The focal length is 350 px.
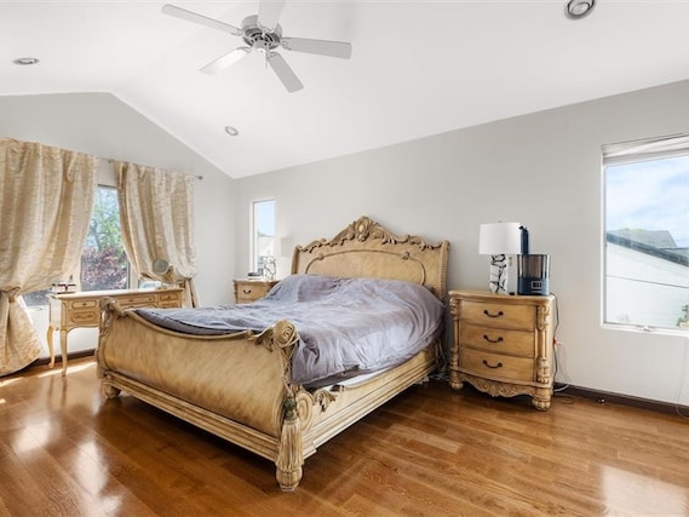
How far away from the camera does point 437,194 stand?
3.68 m

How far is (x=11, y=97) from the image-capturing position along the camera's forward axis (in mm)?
3547

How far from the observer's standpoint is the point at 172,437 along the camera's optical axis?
87.6 inches

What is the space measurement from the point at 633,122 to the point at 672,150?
13.4 inches

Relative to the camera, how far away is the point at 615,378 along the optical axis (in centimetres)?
282

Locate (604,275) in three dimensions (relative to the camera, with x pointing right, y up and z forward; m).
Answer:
(2.15, -0.14, 2.92)

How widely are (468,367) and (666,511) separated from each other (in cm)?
148

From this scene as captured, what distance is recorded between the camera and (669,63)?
2.50 m

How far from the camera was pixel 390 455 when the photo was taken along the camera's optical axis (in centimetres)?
204

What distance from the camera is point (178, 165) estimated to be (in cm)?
495

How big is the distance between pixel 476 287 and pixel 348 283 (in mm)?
1281

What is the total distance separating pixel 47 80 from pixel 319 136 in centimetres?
279

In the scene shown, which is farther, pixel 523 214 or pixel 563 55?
pixel 523 214

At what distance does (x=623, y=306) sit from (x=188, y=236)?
4942mm

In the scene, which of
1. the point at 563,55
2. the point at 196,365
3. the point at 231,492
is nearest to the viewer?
the point at 231,492

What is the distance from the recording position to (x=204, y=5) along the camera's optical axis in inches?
110

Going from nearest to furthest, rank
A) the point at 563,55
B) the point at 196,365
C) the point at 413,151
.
the point at 196,365
the point at 563,55
the point at 413,151

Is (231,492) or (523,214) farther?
(523,214)

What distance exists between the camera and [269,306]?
10.7 ft

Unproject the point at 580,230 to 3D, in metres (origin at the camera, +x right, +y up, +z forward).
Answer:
(1.97, 0.23, 2.95)

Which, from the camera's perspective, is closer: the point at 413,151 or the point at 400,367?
the point at 400,367

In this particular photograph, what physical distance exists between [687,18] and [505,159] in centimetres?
138

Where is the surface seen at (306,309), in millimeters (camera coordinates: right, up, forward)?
(-327, -441, 3025)
